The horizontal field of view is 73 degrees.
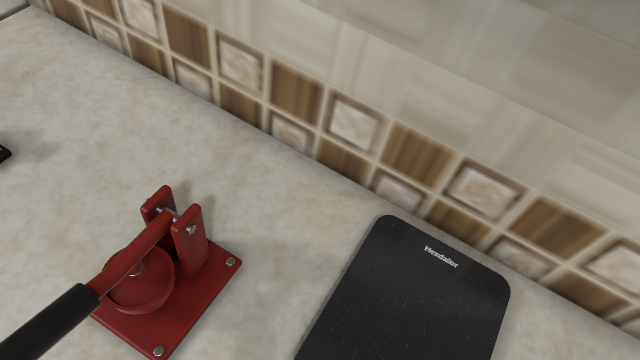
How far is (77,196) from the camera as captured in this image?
49.8 centimetres

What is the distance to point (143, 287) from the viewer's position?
1.275 feet

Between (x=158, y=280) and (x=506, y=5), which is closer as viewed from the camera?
(x=506, y=5)

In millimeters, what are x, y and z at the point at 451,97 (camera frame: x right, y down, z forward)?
(123, -77, 401)

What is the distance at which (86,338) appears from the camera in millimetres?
413

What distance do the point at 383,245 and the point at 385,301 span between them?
6.6 cm

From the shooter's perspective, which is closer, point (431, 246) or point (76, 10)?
point (431, 246)

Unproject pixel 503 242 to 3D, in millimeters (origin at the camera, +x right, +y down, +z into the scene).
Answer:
(213, 72, 500)

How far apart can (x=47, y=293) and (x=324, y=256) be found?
287 mm

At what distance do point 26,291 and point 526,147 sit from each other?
50.5cm

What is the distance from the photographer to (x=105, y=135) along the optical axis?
0.552 meters

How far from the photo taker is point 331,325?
433mm

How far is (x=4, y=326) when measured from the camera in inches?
16.13

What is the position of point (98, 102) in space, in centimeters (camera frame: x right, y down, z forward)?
(-29.9, -10.5, 58.2)

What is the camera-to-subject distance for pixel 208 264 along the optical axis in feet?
1.514

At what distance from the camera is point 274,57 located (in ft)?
1.599

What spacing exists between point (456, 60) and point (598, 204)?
0.190 meters

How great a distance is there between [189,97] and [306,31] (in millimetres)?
245

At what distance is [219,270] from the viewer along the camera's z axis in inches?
18.08

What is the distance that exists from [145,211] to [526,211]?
375 millimetres

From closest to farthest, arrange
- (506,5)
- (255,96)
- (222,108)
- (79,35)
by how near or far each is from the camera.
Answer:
(506,5)
(255,96)
(222,108)
(79,35)

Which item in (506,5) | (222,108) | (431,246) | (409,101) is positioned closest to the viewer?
(506,5)

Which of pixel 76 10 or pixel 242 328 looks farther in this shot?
pixel 76 10
